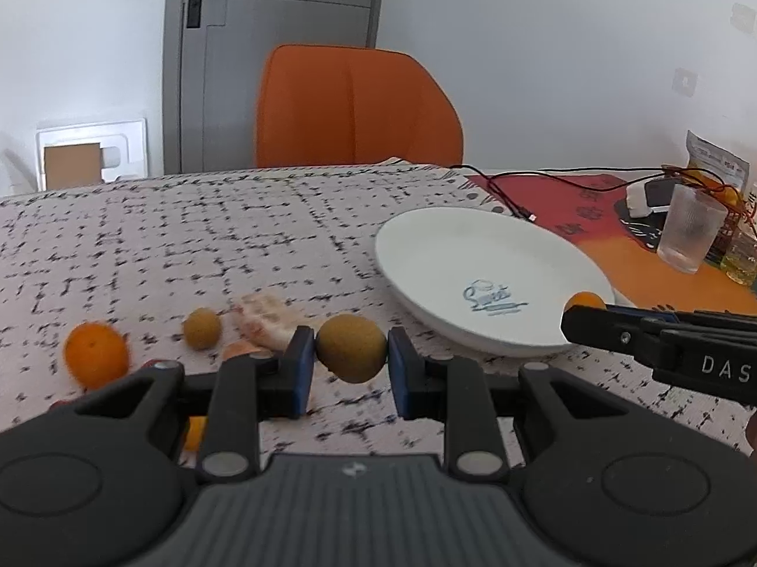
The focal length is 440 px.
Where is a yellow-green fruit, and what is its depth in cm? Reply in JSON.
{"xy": [352, 345], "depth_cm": 13.7}
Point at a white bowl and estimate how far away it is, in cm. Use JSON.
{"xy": [491, 280], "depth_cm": 37.4}
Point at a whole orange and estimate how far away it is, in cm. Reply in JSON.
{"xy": [93, 351], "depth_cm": 20.6}
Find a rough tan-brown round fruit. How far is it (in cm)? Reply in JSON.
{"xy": [203, 324], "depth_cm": 26.0}
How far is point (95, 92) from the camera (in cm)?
138.6
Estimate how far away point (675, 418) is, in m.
0.232
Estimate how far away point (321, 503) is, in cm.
5.1
